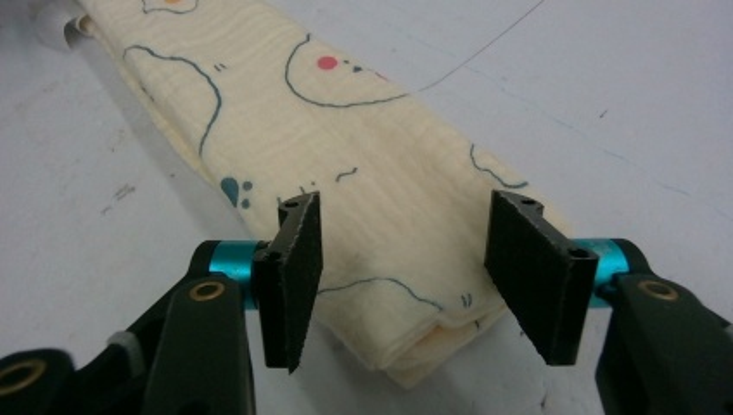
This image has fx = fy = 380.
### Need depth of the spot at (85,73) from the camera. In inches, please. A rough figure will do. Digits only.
8

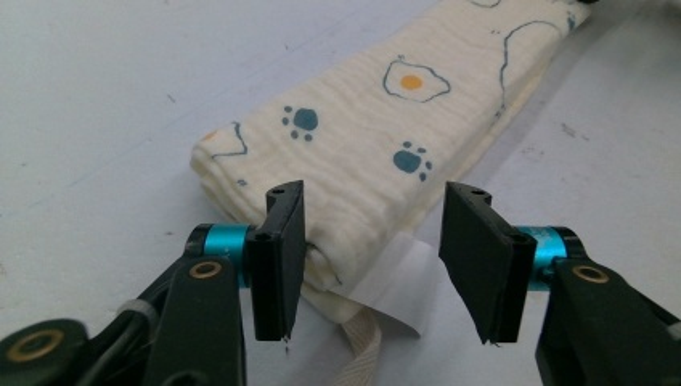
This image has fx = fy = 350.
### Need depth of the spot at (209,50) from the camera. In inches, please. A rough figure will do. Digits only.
7

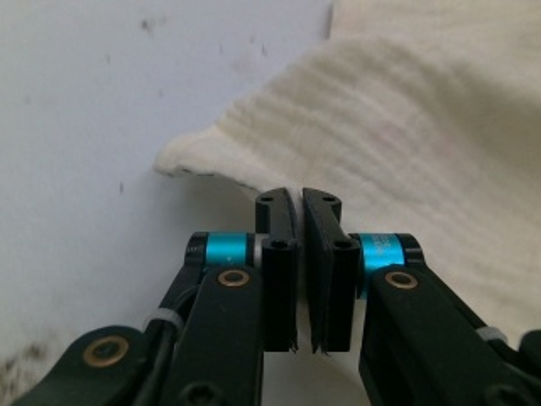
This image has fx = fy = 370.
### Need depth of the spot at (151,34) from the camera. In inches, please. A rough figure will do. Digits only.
7

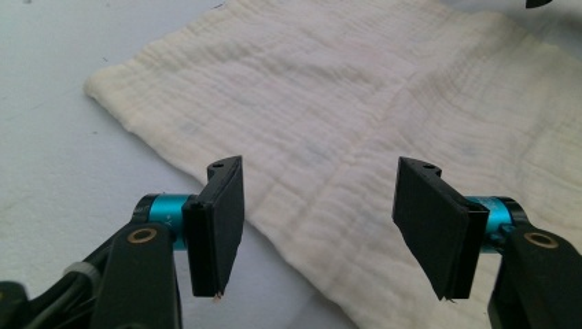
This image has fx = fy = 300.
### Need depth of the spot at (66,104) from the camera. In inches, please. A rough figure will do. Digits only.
7

